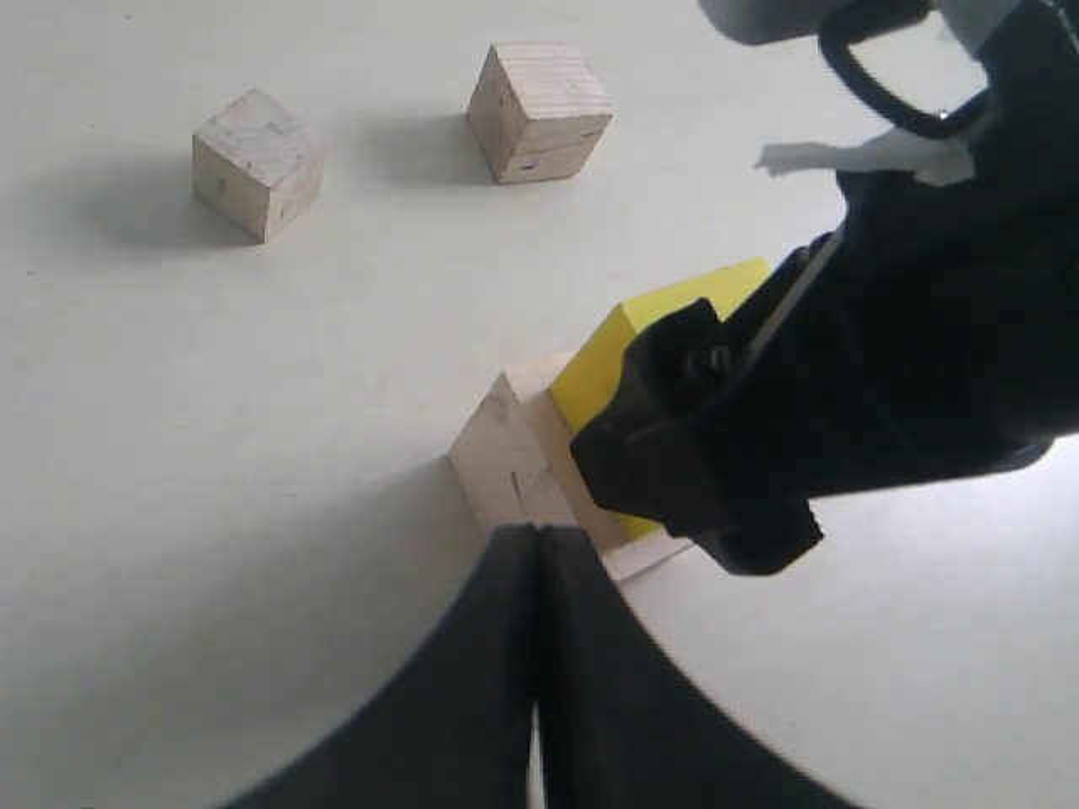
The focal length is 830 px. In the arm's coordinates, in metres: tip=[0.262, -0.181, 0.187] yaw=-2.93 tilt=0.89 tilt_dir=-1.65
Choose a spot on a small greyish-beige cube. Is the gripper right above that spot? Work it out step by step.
Small greyish-beige cube: at (260, 159)
Spot straight below the gripper: (339, 714)
Error right in the image: about -0.059 m
Error up in the image: about 0.206 m
Image right, in the arm's axes = (cos(yaw), sin(yaw)) = (cos(-2.93), sin(-2.93)) = (-0.978, -0.210)
Image up, in the arm's axes = (-sin(yaw), cos(yaw)) = (0.210, -0.978)
Move = error right * image right + error up * image up = -0.059 * (-0.978, -0.210) + 0.206 * (0.210, -0.978) = (0.101, -0.189) m
New position = tip + move = (0.262, -0.181) + (0.101, -0.189) = (0.363, -0.370) m
Length of the move = sqrt(0.101^2 + (-0.189)^2) = 0.214 m
Lined up (within 0.02 m)? 0.214 >= 0.02, so no
